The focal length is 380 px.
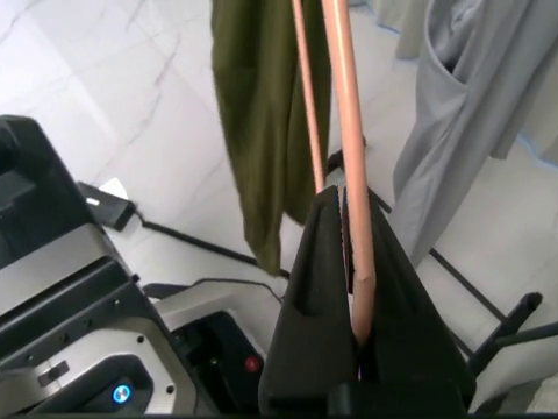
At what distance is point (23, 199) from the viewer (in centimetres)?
46.3

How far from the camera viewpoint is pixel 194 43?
62.36 inches

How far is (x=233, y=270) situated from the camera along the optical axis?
113.0 centimetres

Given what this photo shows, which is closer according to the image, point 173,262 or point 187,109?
point 173,262

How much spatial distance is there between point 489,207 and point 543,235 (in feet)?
0.579

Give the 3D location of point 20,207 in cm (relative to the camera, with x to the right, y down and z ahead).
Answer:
(-30.1, -0.2, 45.8)

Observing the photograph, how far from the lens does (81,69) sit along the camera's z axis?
1.521m

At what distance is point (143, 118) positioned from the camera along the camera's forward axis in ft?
4.607

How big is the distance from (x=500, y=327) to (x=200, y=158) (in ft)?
3.498

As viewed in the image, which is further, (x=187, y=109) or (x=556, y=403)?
(x=187, y=109)

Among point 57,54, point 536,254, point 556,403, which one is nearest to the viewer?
point 556,403

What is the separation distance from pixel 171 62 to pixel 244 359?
122.3 cm

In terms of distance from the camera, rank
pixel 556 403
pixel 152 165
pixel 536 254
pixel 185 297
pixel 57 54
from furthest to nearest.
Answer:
pixel 57 54 > pixel 152 165 > pixel 536 254 > pixel 185 297 > pixel 556 403

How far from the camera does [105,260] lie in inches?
16.91

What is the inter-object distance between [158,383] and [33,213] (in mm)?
248

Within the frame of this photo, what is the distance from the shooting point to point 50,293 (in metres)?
0.407

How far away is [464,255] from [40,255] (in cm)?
105.4

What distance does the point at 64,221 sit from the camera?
1.491 ft

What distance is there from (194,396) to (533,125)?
1334 millimetres

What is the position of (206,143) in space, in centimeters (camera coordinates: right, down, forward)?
(-25.4, -23.2, 134.7)

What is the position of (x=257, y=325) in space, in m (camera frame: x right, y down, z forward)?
(-0.046, 0.253, 0.825)

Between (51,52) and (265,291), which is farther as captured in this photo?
(51,52)

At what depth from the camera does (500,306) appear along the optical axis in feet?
3.300
